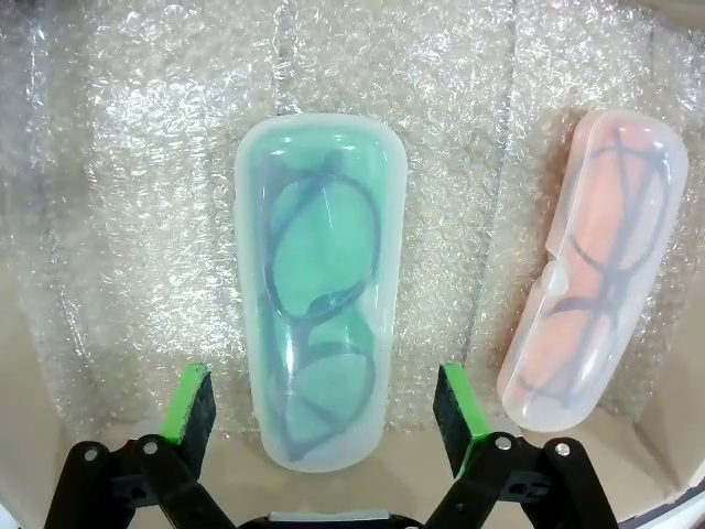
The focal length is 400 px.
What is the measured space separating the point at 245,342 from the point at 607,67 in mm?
218

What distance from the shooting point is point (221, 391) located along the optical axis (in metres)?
0.20

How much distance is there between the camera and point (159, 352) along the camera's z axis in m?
0.19

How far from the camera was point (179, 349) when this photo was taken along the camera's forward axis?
188 millimetres

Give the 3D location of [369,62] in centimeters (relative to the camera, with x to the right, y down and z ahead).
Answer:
(0.6, -8.0, 13.9)

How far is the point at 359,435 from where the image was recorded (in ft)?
0.62

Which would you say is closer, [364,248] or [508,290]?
[364,248]

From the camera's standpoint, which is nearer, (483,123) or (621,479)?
(483,123)

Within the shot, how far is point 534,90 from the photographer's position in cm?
14.5

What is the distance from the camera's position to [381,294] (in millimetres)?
167

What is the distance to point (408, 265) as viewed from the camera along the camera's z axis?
17.6 centimetres

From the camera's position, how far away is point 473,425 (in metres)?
0.10

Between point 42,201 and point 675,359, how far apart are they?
1.139 feet

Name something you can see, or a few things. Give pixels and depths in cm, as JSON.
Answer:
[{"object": "pale pink case", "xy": [595, 277], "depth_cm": 15.9}, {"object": "mint-green case", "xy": [321, 320], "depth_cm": 15.8}]

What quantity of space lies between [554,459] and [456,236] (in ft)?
0.35

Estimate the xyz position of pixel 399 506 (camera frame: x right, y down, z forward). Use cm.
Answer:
(2.3, 11.6, 17.3)

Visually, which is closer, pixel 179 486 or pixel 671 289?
pixel 179 486

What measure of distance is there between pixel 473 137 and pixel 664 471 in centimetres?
22.5
